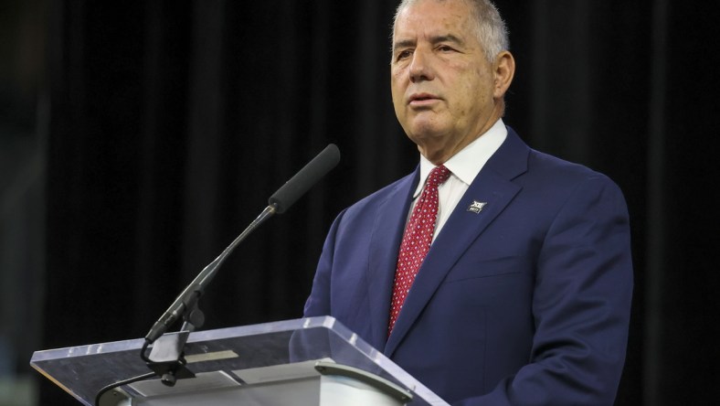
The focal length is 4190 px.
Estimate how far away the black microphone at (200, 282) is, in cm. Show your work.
Opposite edges: (146, 334), (338, 147)
Physical span across the line of sight ≈ 36.0 cm
Span in pixels = √((338 − 146)² + (334 − 147)²) = 268 px
Distance from the camera = focal length × physical span / span in pixels = 4190 × 36.0 / 268 = 562.8 cm
